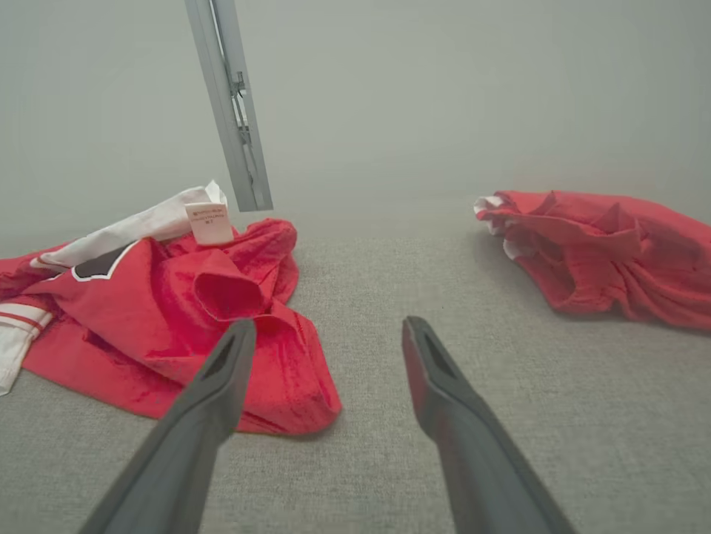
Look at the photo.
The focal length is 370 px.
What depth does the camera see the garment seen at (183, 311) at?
20.5 cm
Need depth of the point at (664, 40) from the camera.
57.9 cm
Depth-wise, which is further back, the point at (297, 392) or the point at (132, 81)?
The point at (132, 81)
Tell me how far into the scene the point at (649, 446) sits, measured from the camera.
17.3 cm
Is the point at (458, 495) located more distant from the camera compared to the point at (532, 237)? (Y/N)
N
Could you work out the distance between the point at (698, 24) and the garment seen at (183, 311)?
81.6 cm
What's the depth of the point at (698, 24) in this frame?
56.4 cm
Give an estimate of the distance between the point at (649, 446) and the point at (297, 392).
16.1 cm
